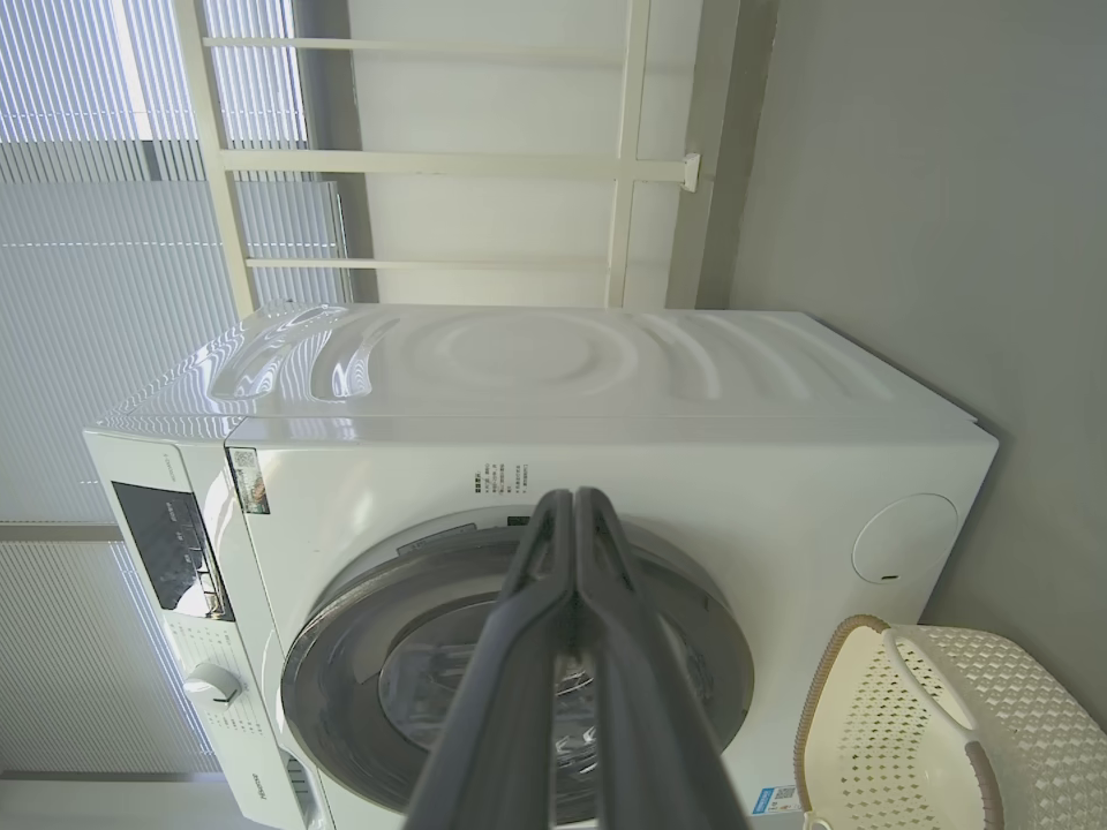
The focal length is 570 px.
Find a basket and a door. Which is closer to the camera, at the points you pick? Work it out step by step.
Basket: at (1029, 714), depth ≈ 39.0 cm
Door: at (361, 646), depth ≈ 50.4 cm
Compare the depths: 39.0 < 50.4
Closer to the camera: basket
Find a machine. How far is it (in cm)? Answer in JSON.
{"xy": [625, 382], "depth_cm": 53.0}
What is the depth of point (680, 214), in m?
1.155
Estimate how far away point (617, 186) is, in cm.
110.3
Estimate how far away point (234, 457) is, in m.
0.440
